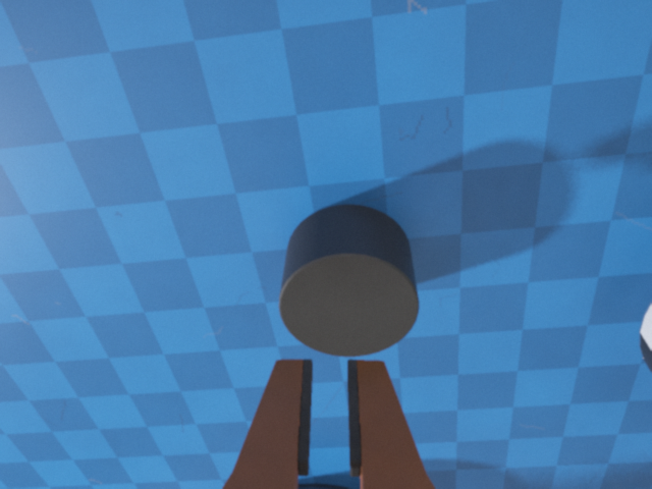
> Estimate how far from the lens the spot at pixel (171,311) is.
18.4 cm
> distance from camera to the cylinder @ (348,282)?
14.1 cm
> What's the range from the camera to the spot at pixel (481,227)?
15.9 cm
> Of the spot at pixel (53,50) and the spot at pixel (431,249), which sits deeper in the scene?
the spot at pixel (431,249)
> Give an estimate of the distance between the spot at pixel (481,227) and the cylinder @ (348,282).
4.7 cm
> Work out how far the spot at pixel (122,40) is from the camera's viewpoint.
13.0 cm
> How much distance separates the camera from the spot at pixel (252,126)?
14.2 cm
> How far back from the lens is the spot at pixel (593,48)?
12.7 cm
